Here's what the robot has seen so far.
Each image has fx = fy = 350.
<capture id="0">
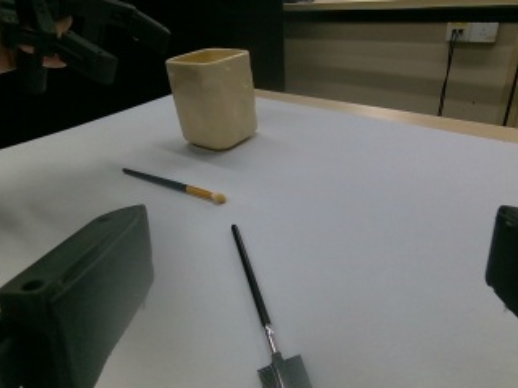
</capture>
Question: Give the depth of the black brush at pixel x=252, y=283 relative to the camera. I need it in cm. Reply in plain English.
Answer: I'd estimate 24.6 cm.

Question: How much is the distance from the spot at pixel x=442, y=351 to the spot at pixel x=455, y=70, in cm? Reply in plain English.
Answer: Around 141.2 cm.

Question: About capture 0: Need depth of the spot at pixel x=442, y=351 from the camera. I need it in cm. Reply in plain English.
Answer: Roughly 18.7 cm.

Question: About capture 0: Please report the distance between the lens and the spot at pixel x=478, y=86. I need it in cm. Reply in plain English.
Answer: Its depth is about 127.8 cm.

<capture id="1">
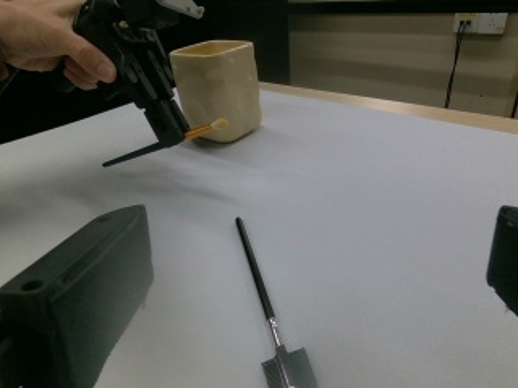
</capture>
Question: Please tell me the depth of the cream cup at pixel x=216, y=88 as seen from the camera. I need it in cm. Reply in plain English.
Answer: It's about 40.9 cm away.

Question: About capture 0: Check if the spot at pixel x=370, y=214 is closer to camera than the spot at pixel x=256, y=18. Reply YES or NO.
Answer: YES

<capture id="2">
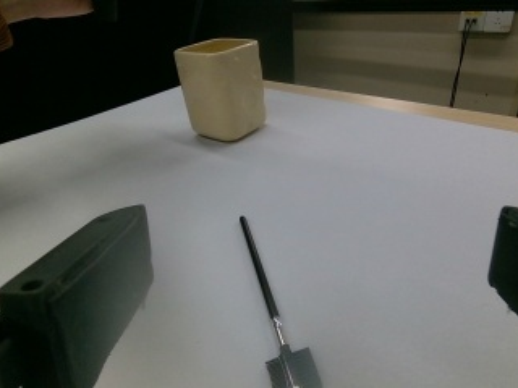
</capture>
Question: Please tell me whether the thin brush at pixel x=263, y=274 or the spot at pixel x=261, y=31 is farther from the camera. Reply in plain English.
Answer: The spot at pixel x=261, y=31 is more distant.

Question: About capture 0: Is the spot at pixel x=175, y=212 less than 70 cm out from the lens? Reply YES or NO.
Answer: YES

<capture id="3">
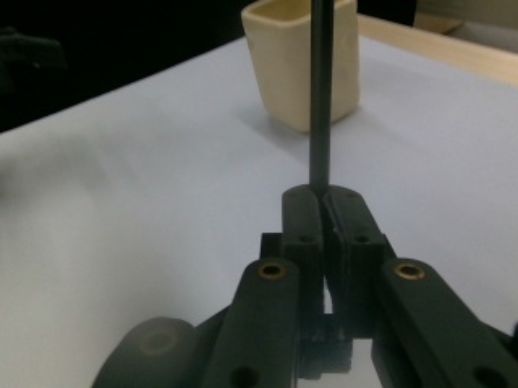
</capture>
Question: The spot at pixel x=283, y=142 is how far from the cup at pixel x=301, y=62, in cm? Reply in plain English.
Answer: ~8.2 cm

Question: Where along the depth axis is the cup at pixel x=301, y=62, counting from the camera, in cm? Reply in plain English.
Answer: The cup at pixel x=301, y=62 sits about 28.8 cm away.

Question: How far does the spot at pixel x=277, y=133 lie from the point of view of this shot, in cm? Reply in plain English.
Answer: The depth is 36.0 cm.

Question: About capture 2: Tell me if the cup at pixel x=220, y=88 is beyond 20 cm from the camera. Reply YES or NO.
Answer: YES

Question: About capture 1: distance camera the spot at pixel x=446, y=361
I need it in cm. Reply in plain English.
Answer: The depth is 17.7 cm.

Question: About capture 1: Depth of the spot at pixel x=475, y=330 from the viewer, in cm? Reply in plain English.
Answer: Somewhere near 18.9 cm.

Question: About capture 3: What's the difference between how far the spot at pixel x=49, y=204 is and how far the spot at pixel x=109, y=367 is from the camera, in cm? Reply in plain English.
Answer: Something like 31.0 cm.

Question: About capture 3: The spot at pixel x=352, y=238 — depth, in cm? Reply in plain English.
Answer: Around 7.5 cm.

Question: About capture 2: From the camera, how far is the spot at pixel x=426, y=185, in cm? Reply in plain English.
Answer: Close to 31.4 cm.

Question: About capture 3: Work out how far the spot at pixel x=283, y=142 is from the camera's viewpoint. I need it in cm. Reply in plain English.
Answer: The camera is 34.5 cm from the spot at pixel x=283, y=142.

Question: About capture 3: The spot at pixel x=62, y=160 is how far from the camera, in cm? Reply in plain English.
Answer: It's roughly 42.2 cm from the lens.

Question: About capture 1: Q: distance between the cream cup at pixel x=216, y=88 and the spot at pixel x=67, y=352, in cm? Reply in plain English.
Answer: Somewhere around 37.9 cm.

